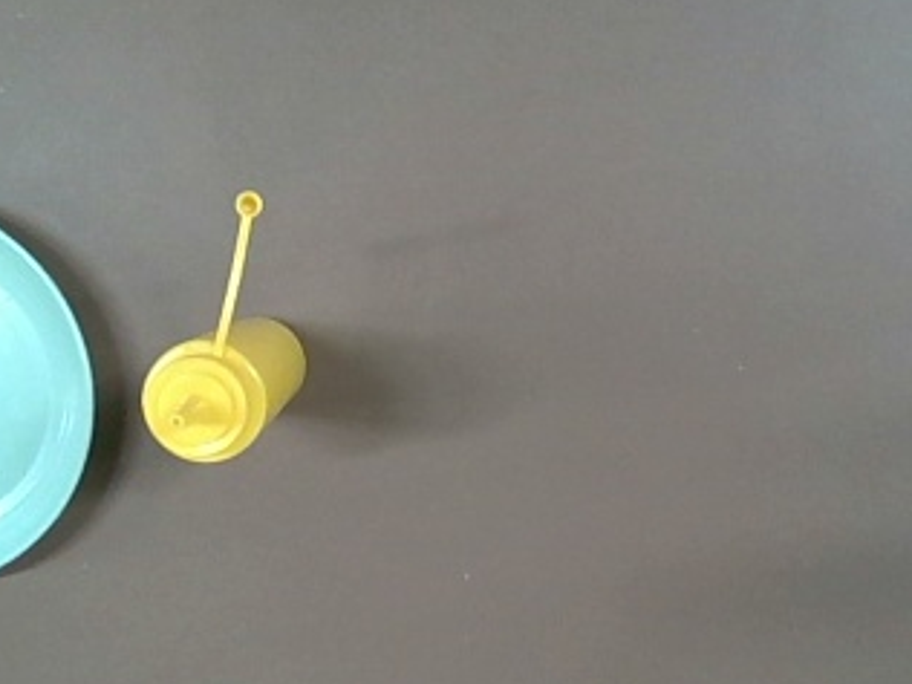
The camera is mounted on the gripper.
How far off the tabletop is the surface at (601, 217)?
0.0 cm
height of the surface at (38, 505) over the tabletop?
2.0 cm
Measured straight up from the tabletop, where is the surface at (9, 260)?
2.0 cm
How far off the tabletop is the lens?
56.5 cm
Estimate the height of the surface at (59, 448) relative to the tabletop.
1.7 cm
